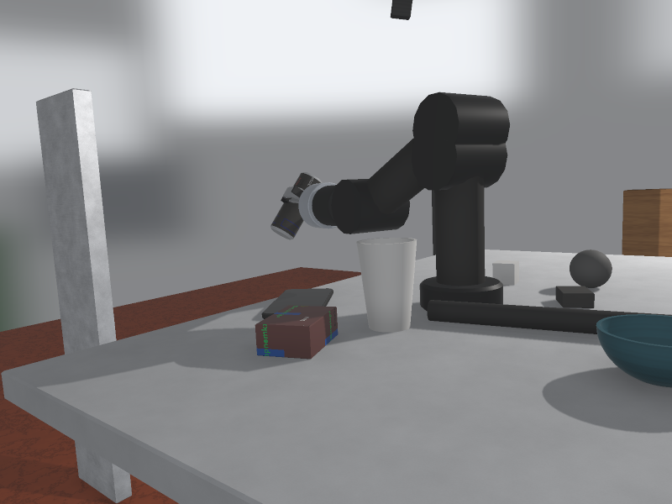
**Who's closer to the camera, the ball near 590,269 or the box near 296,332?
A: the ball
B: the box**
B

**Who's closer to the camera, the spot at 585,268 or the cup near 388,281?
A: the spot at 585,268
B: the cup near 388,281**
B

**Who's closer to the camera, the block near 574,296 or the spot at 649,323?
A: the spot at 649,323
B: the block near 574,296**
A

